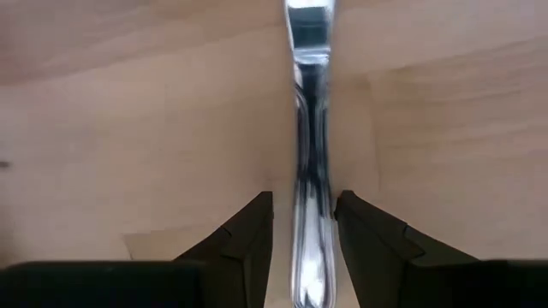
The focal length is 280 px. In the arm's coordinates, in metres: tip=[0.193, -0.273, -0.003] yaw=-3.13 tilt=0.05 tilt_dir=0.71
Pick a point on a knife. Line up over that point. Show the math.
Knife: pixel (307, 154)
Going straight down, the gripper lands at: (301, 203)
Error right in the picture ≈ 0.002 m
Error up in the picture ≈ 0.021 m
Picture right, in the arm's axes = (cos(yaw), sin(yaw)) = (cos(-3.13), sin(-3.13)) = (-1.000, -0.012)
Picture up, in the arm's axes = (-sin(yaw), cos(yaw)) = (0.012, -1.000)
Move = error right × picture right + error up × picture up = 0.002 × (-1.000, -0.012) + 0.021 × (0.012, -1.000) = (-0.002, -0.021) m
Target = tip + move = (0.193, -0.273) + (-0.002, -0.021) = (0.191, -0.294) m
Length of the move = √((-0.002)² + (-0.021)²) = 0.021 m
Lined up before the move (within 0.02 m)? 0.021 ≥ 0.02, so no
